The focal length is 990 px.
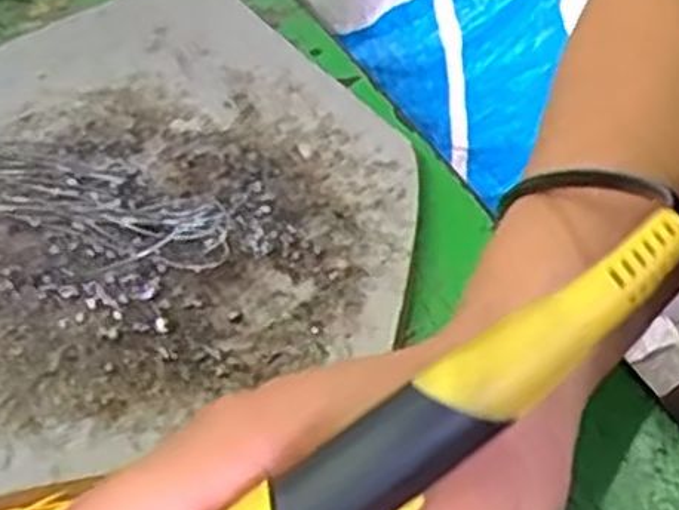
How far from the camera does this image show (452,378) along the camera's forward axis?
0.18 metres

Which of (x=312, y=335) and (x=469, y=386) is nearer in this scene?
(x=469, y=386)

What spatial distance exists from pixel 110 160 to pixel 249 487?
0.23 metres

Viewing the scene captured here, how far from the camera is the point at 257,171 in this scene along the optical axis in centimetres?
37.2

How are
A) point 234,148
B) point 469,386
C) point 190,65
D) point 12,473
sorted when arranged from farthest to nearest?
point 190,65 → point 234,148 → point 12,473 → point 469,386

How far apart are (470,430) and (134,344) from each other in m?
0.17

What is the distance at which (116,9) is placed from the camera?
482mm

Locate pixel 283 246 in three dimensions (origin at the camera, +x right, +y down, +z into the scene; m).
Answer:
(-0.018, -0.003, 0.340)

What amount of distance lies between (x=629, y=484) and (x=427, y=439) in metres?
0.11

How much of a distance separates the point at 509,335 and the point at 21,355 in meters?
0.20

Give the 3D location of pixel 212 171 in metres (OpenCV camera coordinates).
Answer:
(-0.046, -0.031, 0.377)

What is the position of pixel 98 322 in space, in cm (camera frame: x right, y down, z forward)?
(-7.6, 2.2, 33.1)

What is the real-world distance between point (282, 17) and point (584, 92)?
0.703 feet

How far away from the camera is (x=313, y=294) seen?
1.059ft

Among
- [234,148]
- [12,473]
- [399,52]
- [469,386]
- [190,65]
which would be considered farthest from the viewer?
[399,52]

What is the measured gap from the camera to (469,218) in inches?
13.74

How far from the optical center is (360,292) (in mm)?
319

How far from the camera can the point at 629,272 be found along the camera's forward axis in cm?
17.9

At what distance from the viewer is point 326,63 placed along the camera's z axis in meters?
0.43

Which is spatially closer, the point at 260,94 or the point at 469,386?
the point at 469,386

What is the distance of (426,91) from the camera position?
2.500 feet

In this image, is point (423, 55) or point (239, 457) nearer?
point (239, 457)

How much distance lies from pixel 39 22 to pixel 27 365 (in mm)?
233
